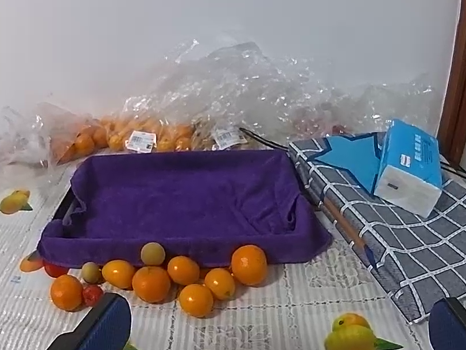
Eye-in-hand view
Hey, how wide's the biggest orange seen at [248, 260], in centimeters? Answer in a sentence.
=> A gripper closing on the biggest orange seen at [248, 260] needs an opening of about 3.8cm.
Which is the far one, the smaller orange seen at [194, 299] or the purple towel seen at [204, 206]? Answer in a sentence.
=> Comparing the smaller orange seen at [194, 299] with the purple towel seen at [204, 206], the object at greater depth is the purple towel.
